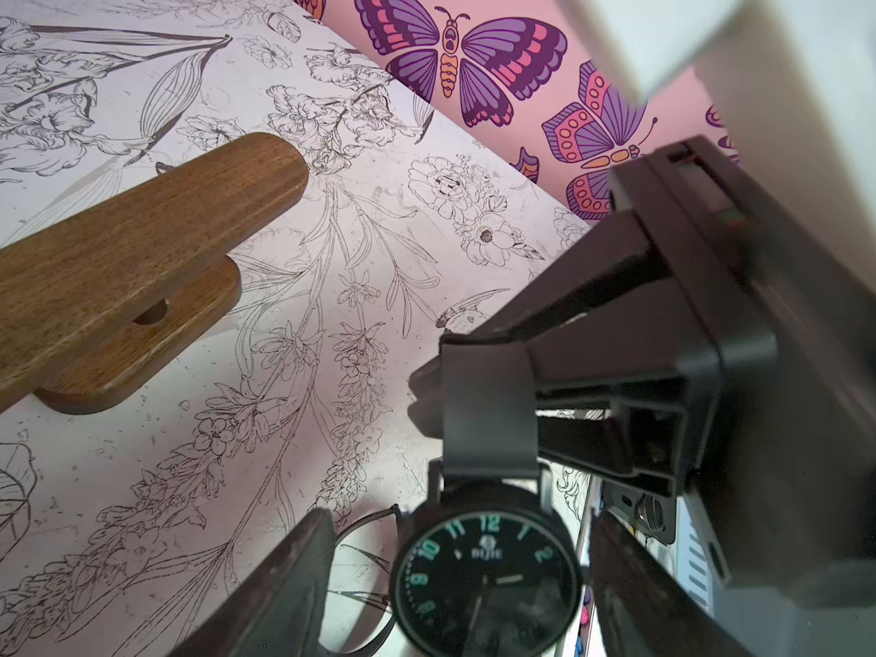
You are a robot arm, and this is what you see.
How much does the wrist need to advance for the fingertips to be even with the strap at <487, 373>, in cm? 1.1 centimeters from the fingertips.
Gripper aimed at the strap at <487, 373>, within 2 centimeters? no
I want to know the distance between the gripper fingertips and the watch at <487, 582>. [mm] The watch at <487, 582> is 18 millimeters away.
